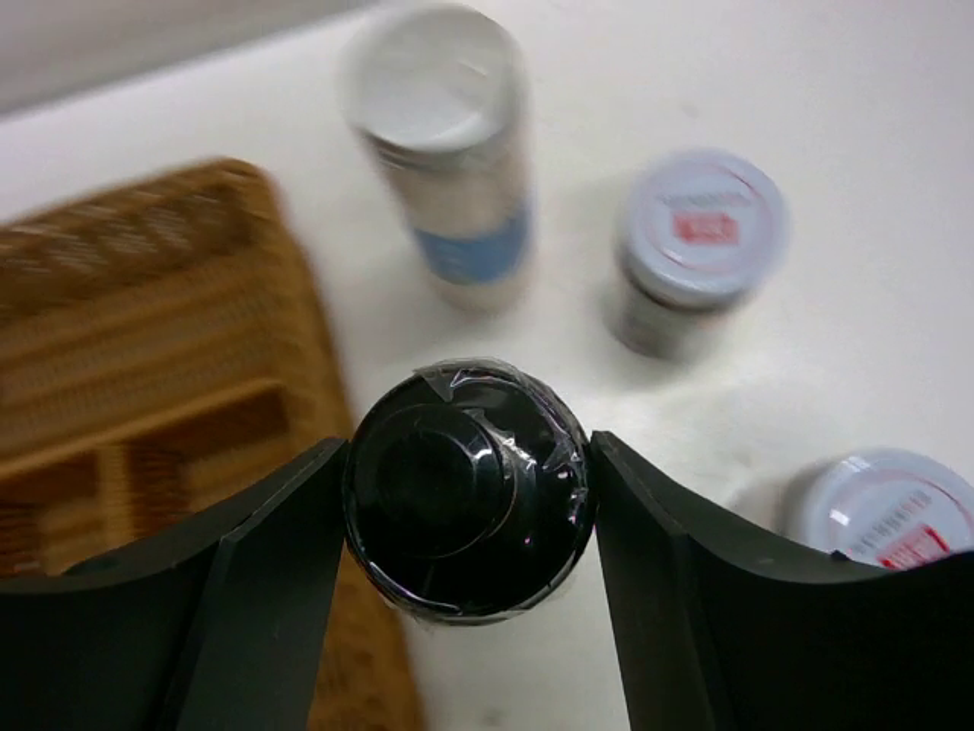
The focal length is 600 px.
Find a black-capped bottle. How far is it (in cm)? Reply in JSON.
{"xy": [457, 503], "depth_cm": 11.3}
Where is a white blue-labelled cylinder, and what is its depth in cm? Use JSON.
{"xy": [442, 145], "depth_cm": 19.1}
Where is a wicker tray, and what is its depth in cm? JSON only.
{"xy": [137, 335], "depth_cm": 34.0}
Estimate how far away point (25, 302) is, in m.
0.34
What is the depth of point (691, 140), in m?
0.35
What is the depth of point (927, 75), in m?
0.34
